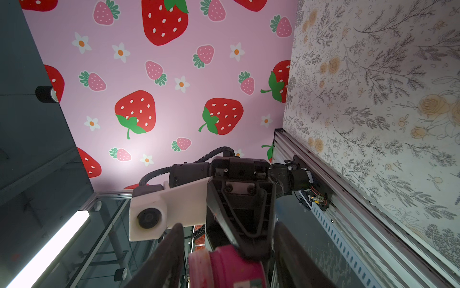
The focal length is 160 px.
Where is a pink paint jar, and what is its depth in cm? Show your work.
Location: (219, 269)
Endpoints: (189, 266), (262, 266)
Span in pixels = 262 - 189 = 73 px
True span ≈ 3.9 cm
Distance from the camera = focal length · true span / span in pixels = 160 · 3.9 / 73 = 8.5 cm
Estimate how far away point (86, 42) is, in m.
0.59
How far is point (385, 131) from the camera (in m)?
0.29
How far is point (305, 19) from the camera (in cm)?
52.3
